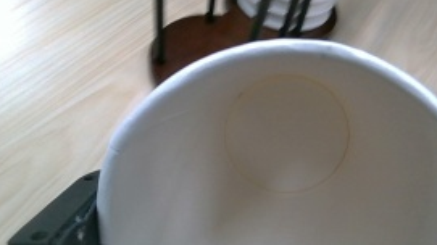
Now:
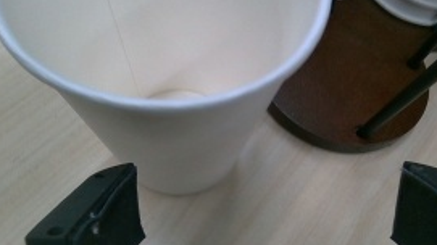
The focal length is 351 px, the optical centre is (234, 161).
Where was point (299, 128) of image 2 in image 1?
hidden
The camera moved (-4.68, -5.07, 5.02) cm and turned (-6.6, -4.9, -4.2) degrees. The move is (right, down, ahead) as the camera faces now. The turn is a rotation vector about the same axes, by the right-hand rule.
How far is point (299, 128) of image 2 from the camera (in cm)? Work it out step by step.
Match in image 1: hidden, so can't triangulate
Depth by eye ~ 18.9 cm
